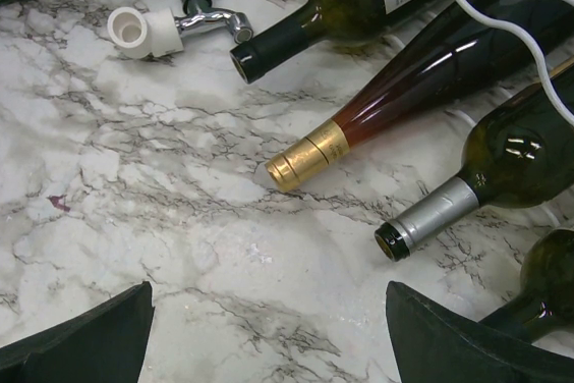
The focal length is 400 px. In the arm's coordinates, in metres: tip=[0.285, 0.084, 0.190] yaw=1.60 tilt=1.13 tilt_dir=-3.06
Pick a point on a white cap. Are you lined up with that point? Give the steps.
White cap: pixel (140, 35)
Spot straight below the gripper: (302, 322)
Gap right in the picture ≈ -0.129 m
Gap up in the picture ≈ 0.243 m
Picture right, in the arm's axes = (cos(yaw), sin(yaw)) = (cos(1.60), sin(1.60)) = (-0.029, 1.000)
Picture up, in the arm's axes = (-sin(yaw), cos(yaw)) = (-1.000, -0.029)
Move = gap right × picture right + gap up × picture up = -0.129 × (-0.029, 1.000) + 0.243 × (-1.000, -0.029) = (-0.239, -0.136) m
Target = tip + move = (0.285, 0.084) + (-0.239, -0.136) = (0.046, -0.052) m
Distance to move = √((-0.239)² + (-0.136)²) = 0.275 m
Lined up (within 0.02 m)? 0.275 ≥ 0.02, so no
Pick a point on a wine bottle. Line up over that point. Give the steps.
Wine bottle: pixel (342, 18)
Spot straight below the gripper: (302, 322)
Gap right in the picture ≈ 0.043 m
Gap up in the picture ≈ 0.226 m
Picture right, in the arm's axes = (cos(yaw), sin(yaw)) = (cos(1.60), sin(1.60)) = (-0.029, 1.000)
Picture up, in the arm's axes = (-sin(yaw), cos(yaw)) = (-1.000, -0.029)
Move = gap right × picture right + gap up × picture up = 0.043 × (-0.029, 1.000) + 0.226 × (-1.000, -0.029) = (-0.227, 0.036) m
Target = tip + move = (0.285, 0.084) + (-0.227, 0.036) = (0.058, 0.120) m
Distance to move = √((-0.227)² + 0.036²) = 0.230 m
Lined up to begin with (within 0.02 m)? 0.230 ≥ 0.02, so no
